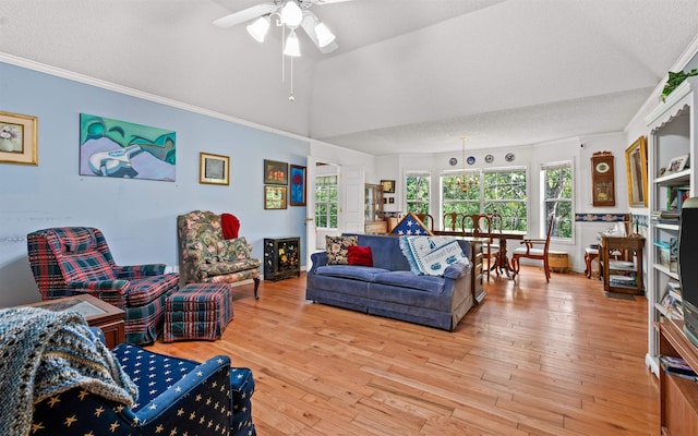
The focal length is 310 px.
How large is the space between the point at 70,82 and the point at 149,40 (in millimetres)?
922

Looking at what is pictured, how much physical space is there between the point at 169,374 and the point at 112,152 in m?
3.30

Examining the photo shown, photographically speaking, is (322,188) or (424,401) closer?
(424,401)

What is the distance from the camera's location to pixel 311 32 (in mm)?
2969

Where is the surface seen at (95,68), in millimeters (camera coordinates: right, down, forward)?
(-2726, -1612, 3383)

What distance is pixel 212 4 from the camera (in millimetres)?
3496

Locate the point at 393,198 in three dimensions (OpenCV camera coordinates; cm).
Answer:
(114, -49, 815)

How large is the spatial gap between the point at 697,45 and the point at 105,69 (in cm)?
561

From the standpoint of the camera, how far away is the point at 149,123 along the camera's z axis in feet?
13.0

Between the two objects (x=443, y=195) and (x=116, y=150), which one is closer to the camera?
(x=116, y=150)

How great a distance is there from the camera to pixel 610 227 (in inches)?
220

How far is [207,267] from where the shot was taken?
12.2 feet

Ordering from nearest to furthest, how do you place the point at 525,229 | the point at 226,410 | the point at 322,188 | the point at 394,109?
the point at 226,410 < the point at 394,109 < the point at 525,229 < the point at 322,188

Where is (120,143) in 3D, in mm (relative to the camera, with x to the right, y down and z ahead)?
(-2674, -874, 3684)

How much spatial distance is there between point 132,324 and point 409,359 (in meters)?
2.33

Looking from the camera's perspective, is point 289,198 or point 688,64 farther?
point 289,198

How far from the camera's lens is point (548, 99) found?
13.1 ft

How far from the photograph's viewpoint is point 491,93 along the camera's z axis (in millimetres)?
4219

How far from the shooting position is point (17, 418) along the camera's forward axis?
2.13 ft

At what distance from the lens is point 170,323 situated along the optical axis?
282 centimetres

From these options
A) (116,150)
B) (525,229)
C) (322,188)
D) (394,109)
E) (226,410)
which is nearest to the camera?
(226,410)

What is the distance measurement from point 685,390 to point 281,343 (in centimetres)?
251

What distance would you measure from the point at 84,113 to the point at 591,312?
20.0 feet
